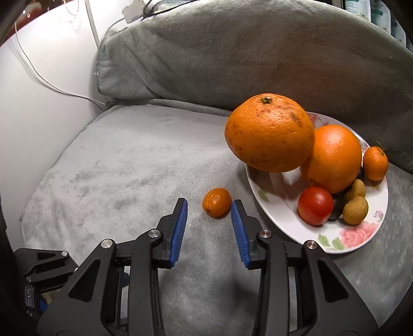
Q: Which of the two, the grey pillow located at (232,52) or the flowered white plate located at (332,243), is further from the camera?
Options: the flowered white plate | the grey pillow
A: the grey pillow
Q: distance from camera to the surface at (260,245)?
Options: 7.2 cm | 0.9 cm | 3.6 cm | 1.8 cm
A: 7.2 cm
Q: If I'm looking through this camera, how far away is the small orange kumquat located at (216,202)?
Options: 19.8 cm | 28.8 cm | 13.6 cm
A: 13.6 cm
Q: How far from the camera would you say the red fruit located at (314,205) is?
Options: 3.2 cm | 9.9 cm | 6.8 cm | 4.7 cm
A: 9.9 cm
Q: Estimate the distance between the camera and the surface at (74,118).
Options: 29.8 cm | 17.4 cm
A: 29.8 cm
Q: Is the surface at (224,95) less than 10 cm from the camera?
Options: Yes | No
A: No
